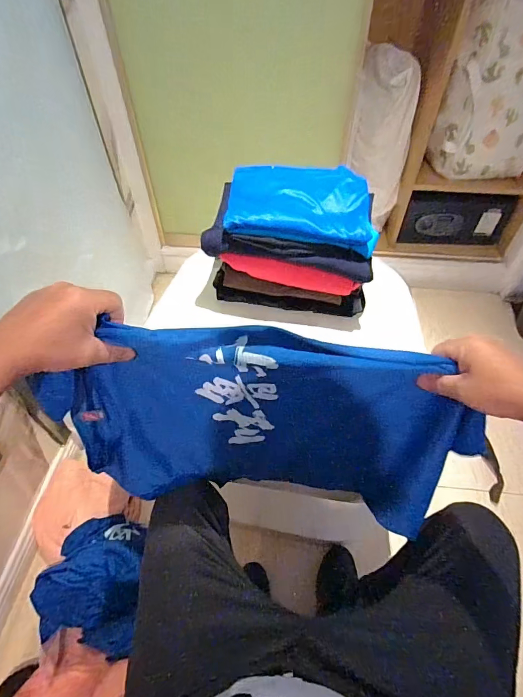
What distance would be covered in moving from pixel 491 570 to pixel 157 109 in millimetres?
1583

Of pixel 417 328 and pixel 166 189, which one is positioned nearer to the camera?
pixel 417 328

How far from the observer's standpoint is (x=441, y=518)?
623 mm

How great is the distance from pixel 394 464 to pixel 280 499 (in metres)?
0.559

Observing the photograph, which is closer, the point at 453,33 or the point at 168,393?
the point at 168,393

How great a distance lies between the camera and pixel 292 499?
104.9cm

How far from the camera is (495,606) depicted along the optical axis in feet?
1.700

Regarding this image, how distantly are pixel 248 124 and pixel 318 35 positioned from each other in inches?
14.10

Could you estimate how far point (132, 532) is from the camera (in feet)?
3.255

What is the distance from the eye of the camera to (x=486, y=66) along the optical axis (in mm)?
1238

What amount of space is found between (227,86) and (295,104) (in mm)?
246

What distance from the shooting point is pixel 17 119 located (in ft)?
2.729

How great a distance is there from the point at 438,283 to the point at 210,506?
1362 millimetres

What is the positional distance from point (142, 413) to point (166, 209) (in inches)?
51.18

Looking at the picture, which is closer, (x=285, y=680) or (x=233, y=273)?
(x=285, y=680)

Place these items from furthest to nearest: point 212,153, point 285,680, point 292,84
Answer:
1. point 212,153
2. point 292,84
3. point 285,680

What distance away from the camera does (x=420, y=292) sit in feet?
5.398

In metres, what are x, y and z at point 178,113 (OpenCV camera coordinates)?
(-0.301, -0.851, 1.366)

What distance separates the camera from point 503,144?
1368 mm

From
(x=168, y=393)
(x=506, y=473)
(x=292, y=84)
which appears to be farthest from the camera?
(x=292, y=84)

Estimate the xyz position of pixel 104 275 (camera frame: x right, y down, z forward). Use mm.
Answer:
(-526, -244, 1268)

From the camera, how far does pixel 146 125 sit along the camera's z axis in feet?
4.489

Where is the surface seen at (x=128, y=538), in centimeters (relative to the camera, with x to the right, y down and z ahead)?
(-34.6, 49.4, 98.1)
